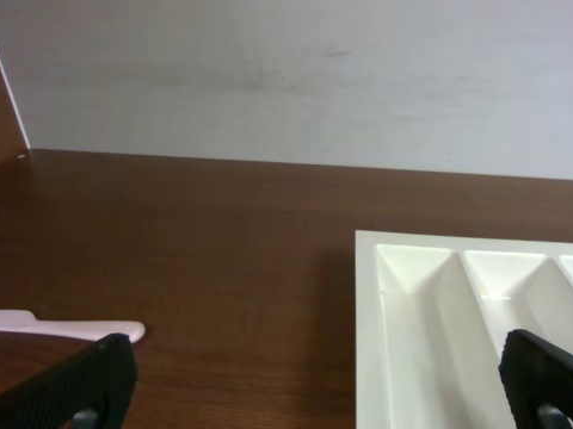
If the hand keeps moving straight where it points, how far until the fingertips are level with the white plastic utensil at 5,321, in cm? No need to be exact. 18 centimeters
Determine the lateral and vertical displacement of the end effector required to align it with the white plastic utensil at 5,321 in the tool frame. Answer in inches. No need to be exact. left: 10 inches; down: 6 inches
